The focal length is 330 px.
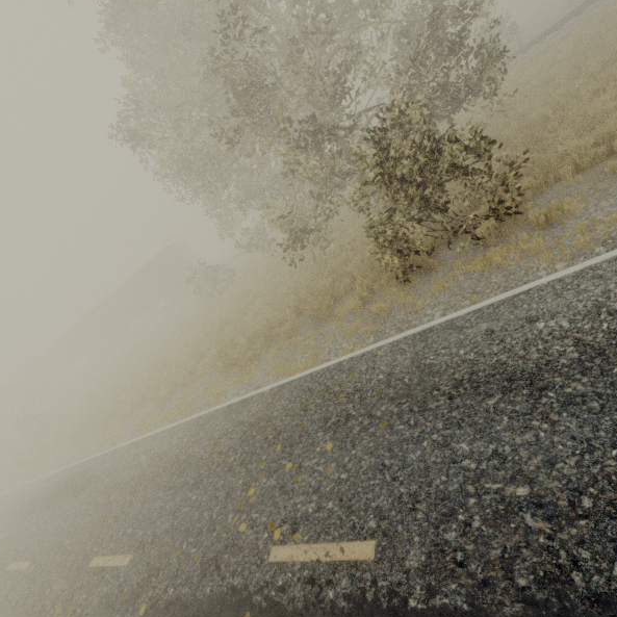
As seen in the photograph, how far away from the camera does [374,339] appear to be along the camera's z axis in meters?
7.04

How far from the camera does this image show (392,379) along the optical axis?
17.7ft

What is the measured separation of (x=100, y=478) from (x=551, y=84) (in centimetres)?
2011

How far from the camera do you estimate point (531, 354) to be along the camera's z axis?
161 inches

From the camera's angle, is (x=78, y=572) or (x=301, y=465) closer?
(x=301, y=465)

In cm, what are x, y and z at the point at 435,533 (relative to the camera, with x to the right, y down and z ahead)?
(124, 218, 322)

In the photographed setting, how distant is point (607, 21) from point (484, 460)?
71.7 feet

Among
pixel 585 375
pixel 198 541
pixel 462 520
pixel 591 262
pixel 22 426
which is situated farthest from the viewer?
pixel 22 426

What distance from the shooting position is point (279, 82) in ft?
32.6

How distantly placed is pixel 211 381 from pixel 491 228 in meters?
9.51

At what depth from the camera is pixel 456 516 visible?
322 centimetres

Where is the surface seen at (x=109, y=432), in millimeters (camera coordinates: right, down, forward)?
(-8407, 5250, 14381)

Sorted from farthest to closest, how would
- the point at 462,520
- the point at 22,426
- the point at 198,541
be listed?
the point at 22,426 > the point at 198,541 > the point at 462,520

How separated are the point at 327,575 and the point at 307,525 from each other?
68 cm

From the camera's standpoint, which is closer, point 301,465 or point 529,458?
point 529,458

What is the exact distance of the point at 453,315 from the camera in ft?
18.9

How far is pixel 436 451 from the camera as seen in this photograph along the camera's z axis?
12.8 feet

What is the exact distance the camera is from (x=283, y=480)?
515 cm

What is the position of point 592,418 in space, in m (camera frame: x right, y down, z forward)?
(2.71, 1.05, 3.11)

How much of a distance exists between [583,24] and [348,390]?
24100 millimetres

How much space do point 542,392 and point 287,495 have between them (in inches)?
142

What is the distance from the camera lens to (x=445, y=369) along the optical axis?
4.82m
